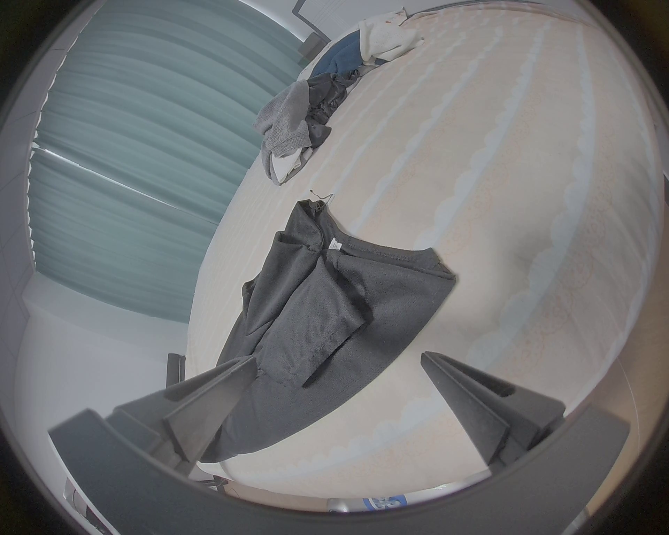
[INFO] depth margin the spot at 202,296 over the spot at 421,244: 647 mm.
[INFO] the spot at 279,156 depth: 325 mm.
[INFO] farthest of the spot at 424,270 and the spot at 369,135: The spot at 369,135.
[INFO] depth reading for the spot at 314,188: 273 mm.
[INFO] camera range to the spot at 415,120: 163 mm.
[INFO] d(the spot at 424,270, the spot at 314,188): 226 mm.
